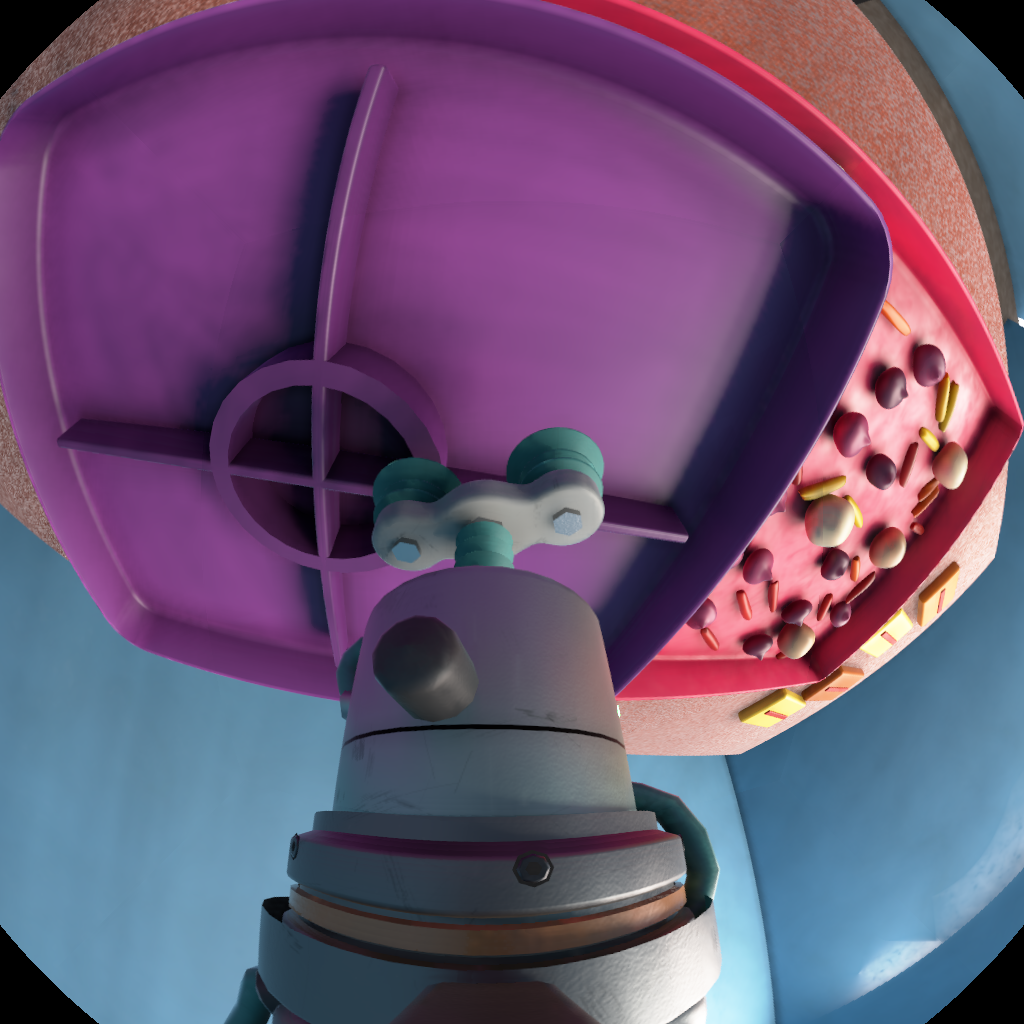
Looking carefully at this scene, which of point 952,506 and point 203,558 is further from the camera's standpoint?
point 952,506

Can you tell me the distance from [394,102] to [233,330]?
114 mm

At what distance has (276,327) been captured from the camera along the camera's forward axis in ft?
0.436

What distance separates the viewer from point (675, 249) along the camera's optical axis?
0.417 feet

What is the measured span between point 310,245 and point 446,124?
69 mm

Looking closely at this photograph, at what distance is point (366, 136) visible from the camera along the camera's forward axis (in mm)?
77

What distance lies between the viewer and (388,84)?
0.069 meters

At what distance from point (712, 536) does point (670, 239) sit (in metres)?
0.157

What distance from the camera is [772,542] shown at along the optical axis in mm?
314

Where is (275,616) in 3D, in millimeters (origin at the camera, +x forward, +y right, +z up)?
(250, -174, -77)

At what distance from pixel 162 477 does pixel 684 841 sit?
27.3 centimetres

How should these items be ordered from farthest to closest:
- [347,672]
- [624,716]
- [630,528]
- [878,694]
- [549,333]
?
[878,694]
[624,716]
[630,528]
[549,333]
[347,672]

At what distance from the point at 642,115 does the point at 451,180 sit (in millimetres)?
79

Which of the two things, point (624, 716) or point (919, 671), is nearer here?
point (624, 716)

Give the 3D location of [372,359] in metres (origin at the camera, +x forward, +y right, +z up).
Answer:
(0.140, -0.054, 0.059)

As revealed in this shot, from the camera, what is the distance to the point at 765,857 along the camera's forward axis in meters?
0.926

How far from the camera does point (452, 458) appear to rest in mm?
183

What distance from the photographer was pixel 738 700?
0.582 meters

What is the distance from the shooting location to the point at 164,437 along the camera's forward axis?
0.467 feet

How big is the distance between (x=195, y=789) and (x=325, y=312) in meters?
0.855

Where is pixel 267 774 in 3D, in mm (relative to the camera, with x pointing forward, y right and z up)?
(558, -484, -520)

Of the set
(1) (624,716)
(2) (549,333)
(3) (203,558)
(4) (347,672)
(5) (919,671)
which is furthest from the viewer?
(5) (919,671)

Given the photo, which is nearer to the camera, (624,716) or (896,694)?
(624,716)
